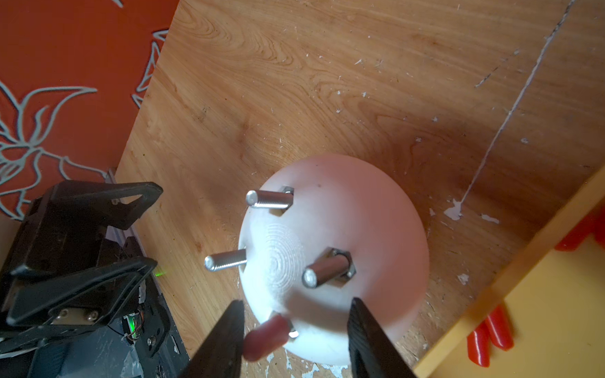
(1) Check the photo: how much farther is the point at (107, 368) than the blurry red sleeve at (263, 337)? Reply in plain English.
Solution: Measured from the camera, the point at (107, 368) sits behind the blurry red sleeve at (263, 337) by 36.1 centimetres.
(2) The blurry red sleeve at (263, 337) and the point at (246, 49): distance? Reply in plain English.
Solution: The blurry red sleeve at (263, 337) and the point at (246, 49) sit about 32.9 centimetres from each other.
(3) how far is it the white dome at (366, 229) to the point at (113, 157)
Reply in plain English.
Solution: The distance from the white dome at (366, 229) to the point at (113, 157) is 66.8 centimetres.
